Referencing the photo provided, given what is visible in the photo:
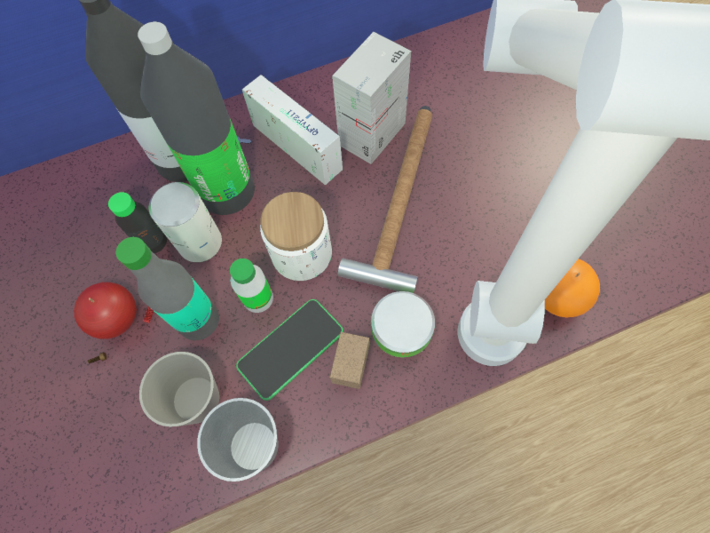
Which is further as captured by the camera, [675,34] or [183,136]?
[183,136]

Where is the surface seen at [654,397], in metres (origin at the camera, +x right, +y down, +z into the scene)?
(0.889, 0.388, 1.603)

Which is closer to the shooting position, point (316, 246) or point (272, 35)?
point (316, 246)

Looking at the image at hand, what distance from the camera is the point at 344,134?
83.5 centimetres

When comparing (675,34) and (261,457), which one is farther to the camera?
(261,457)

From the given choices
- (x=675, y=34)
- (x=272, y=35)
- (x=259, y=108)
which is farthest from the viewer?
(x=272, y=35)

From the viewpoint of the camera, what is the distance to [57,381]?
735 millimetres

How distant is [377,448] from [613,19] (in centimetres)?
145.0

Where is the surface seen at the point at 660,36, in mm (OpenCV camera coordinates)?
(149, -112, 263)

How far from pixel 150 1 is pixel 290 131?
313 millimetres

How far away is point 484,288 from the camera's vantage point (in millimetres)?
637

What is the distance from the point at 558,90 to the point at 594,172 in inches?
24.85

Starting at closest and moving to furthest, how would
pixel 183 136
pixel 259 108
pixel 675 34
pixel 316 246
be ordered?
pixel 675 34, pixel 183 136, pixel 316 246, pixel 259 108

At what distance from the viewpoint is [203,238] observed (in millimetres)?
747

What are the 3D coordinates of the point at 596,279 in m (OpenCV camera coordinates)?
(0.314, 0.017, 0.701)

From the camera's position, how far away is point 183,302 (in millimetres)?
639

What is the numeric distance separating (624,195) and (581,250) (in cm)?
8.8

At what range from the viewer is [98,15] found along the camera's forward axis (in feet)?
1.96

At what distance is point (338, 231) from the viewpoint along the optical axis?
81.2 cm

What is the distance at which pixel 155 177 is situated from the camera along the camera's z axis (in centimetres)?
86.2

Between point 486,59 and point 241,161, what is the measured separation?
37.4 cm

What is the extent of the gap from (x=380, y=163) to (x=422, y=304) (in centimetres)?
25.8

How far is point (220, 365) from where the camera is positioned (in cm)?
73.6
